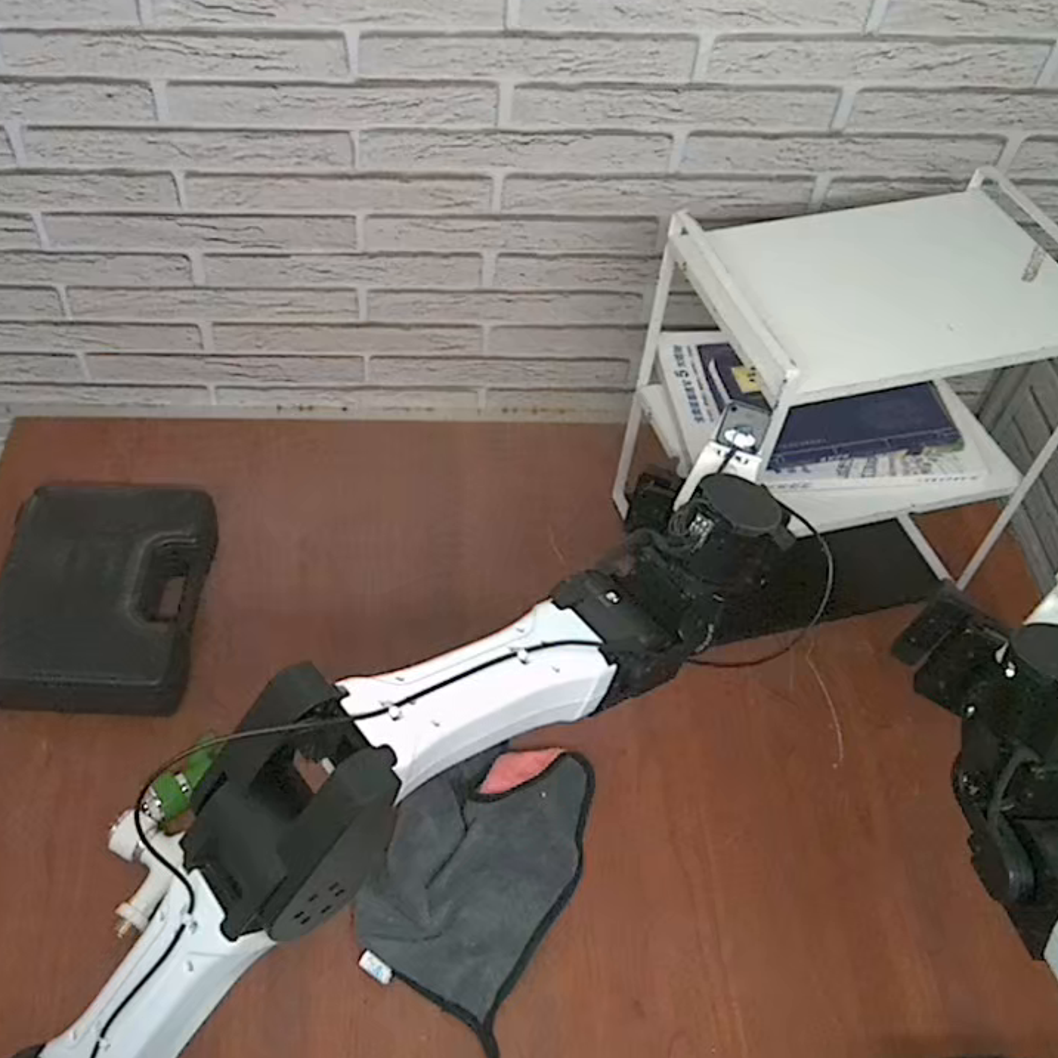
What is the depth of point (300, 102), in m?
0.973
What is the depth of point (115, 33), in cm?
92.6
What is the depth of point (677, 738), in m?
0.981
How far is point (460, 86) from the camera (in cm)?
95.9
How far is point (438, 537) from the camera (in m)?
1.143
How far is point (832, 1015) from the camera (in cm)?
83.0
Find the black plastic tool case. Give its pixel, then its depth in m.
(42, 603), 1.002 m
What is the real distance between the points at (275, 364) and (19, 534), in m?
0.339
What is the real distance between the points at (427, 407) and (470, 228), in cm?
24.7
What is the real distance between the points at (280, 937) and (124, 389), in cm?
81.7
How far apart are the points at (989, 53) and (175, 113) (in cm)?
72.4
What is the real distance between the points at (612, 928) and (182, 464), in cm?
66.1
